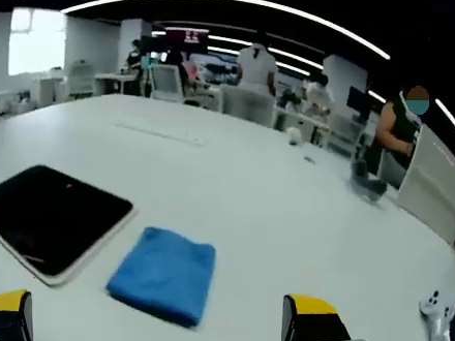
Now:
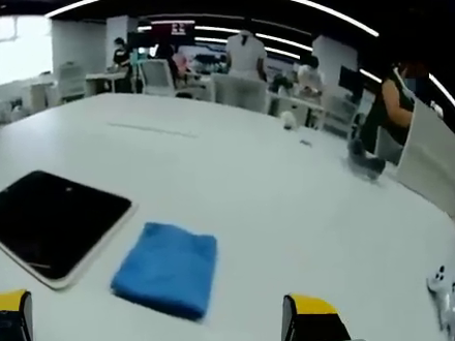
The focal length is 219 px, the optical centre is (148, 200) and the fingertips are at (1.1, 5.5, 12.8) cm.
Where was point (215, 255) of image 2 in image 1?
[213, 264]
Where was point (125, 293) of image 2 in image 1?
[121, 296]
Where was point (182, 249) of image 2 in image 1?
[180, 255]
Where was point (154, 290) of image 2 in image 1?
[151, 295]
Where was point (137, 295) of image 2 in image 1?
[133, 298]
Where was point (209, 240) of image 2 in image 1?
[208, 249]
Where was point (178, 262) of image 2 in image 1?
[176, 269]
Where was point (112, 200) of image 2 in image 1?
[113, 201]
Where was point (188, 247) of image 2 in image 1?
[186, 254]
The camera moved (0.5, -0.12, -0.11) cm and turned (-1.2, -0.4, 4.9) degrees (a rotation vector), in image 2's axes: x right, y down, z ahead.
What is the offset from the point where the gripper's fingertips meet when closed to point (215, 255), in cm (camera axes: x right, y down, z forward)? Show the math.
Same point in image 1: (213, 264)
Lens distortion: small
With the camera's turn undone = (213, 264) rotated by (1.2, 0.4, -4.9) degrees = (219, 253)
Disparity in x = 219 - 215 = 4 px, too small to triangulate
Depth by eye: about 21.8 cm
Right of the camera: about 7.1 cm
Down from the camera: about 5.9 cm
Offset = (right, down, depth) - fingertips = (7.1, 5.9, 21.8) - (1.1, 5.5, 12.8) = (6.0, 0.4, 9.0) cm
Between the fingers? no
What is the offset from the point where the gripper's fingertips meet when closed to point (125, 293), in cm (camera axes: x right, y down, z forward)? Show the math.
Same point in image 1: (121, 296)
Lens distortion: small
With the camera's turn undone = (121, 296) rotated by (1.2, 0.4, -4.9) degrees = (131, 292)
Disparity in x = 131 - 125 = 6 px, too small to triangulate
Depth by eye: about 18.4 cm
Right of the camera: about -2.0 cm
Down from the camera: about 8.5 cm
Offset = (right, down, depth) - fingertips = (-2.0, 8.5, 18.4) - (1.1, 5.5, 12.8) = (-3.1, 3.0, 5.6) cm
Between the fingers? no
